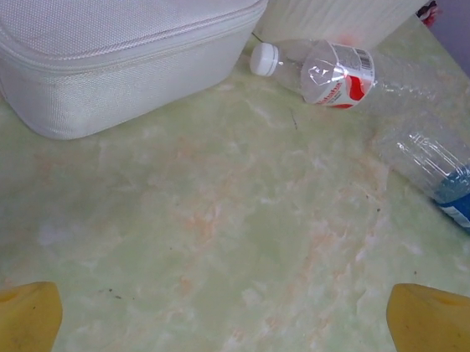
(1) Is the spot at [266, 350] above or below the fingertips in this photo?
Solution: below
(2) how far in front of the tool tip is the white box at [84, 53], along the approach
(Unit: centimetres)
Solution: 14.5
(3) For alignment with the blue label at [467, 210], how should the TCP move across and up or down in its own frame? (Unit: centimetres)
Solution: 25.7 right, 12.7 down
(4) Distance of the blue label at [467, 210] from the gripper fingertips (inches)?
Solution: 14.2
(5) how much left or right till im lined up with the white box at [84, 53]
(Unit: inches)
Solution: 3.5 left
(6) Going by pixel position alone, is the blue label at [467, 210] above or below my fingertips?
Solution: above
